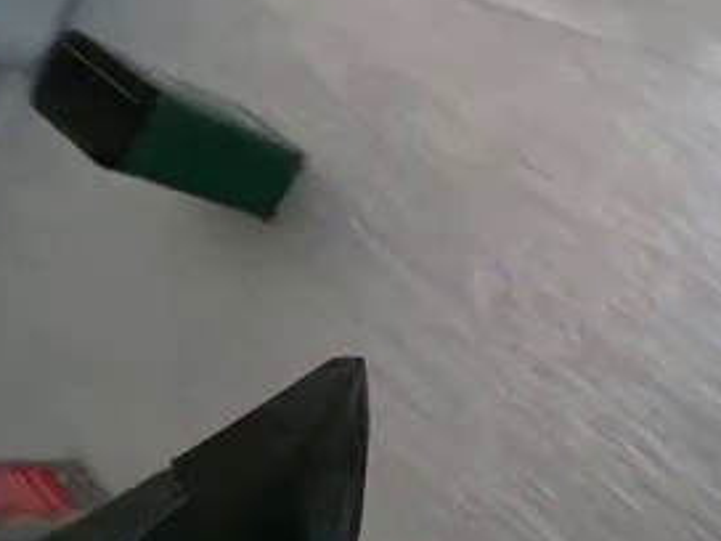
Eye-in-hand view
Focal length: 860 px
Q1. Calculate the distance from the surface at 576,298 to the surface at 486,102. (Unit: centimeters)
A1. 8.1 centimeters.

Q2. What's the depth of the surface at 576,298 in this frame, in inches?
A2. 10.7 inches.

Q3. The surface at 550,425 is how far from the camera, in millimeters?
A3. 271 millimeters.

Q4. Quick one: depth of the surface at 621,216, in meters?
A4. 0.269 meters.

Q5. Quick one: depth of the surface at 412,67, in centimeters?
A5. 32.7 centimeters.

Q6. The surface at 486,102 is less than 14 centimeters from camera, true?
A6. No.

